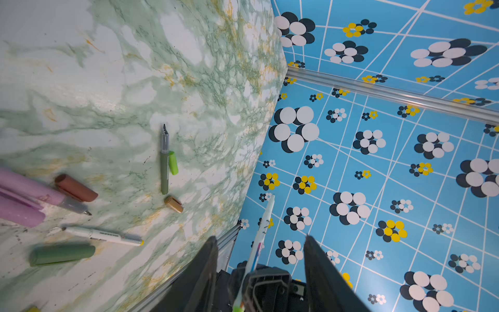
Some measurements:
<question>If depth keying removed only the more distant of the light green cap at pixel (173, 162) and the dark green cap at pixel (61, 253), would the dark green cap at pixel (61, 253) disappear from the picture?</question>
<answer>no</answer>
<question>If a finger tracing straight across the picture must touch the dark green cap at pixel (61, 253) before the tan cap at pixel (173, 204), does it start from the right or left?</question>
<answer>left</answer>
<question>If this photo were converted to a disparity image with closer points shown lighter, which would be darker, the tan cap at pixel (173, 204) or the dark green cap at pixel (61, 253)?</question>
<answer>the tan cap</answer>
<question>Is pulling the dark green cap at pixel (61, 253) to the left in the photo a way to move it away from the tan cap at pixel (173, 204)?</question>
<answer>yes</answer>
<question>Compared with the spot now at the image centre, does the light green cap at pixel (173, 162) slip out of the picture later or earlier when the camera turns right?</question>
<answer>earlier</answer>
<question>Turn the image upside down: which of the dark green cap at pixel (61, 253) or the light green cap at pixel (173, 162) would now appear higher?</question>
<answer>the dark green cap</answer>
